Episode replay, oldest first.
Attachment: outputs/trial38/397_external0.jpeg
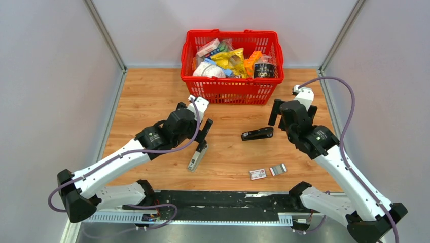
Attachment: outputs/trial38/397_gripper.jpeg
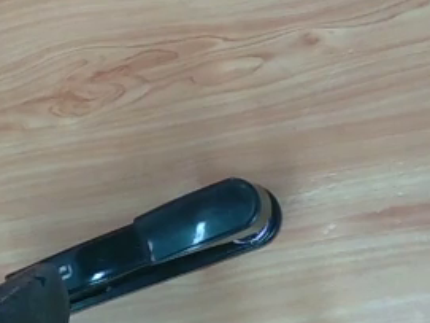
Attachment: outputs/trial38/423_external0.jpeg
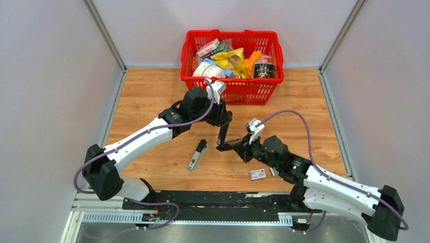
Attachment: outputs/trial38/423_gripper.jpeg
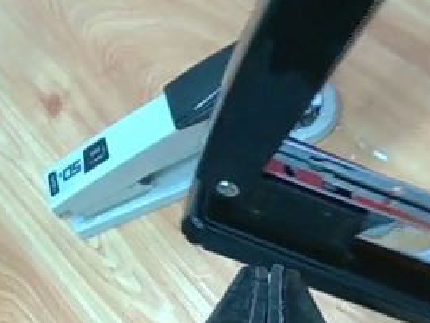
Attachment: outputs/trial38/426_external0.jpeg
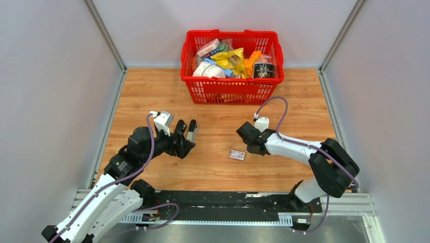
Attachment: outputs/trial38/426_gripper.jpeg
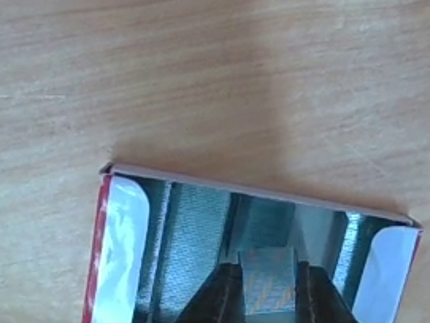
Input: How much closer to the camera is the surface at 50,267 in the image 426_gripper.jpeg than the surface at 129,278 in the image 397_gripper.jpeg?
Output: 21.3 centimetres
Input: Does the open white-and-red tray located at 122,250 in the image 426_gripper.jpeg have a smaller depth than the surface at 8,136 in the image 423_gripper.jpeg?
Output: yes
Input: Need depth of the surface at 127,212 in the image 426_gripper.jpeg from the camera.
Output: 14.4 centimetres
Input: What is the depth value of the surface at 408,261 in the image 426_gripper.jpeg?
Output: 15.1 centimetres
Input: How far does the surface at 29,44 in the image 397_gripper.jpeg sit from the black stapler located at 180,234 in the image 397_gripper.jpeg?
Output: 17.2 centimetres
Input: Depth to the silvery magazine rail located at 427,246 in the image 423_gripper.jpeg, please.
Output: 19.1 centimetres
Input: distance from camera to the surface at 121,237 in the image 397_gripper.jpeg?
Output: 34.7 centimetres
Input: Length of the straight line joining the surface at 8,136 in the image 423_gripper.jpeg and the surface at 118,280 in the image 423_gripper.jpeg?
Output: 12.4 centimetres
